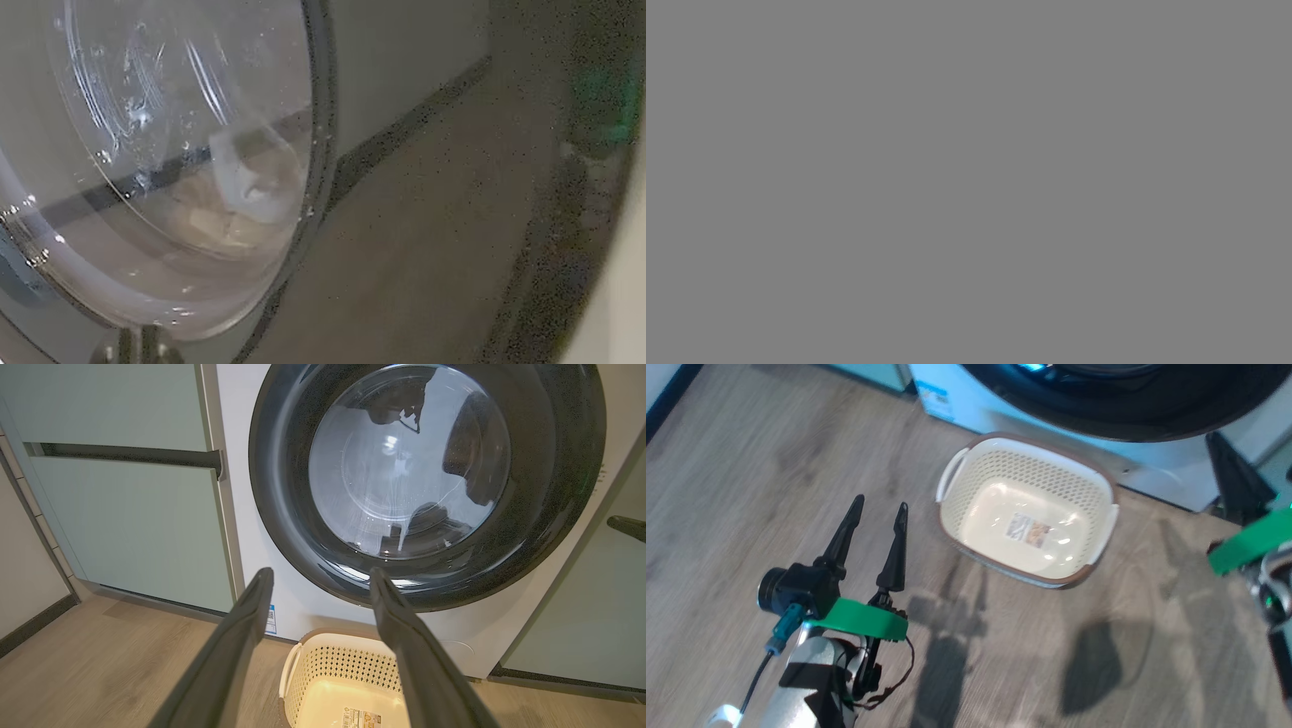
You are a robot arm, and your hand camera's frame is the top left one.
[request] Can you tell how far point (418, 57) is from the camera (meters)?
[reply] 0.143 m, roughly.
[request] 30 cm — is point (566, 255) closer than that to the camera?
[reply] Yep
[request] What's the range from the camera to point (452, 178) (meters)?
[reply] About 0.149 m.
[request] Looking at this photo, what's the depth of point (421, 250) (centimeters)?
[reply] I'd say 15.8 cm.
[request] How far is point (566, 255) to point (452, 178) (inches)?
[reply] About 1.1 in apart.
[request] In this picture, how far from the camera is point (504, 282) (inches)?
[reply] It's 6.0 in away.
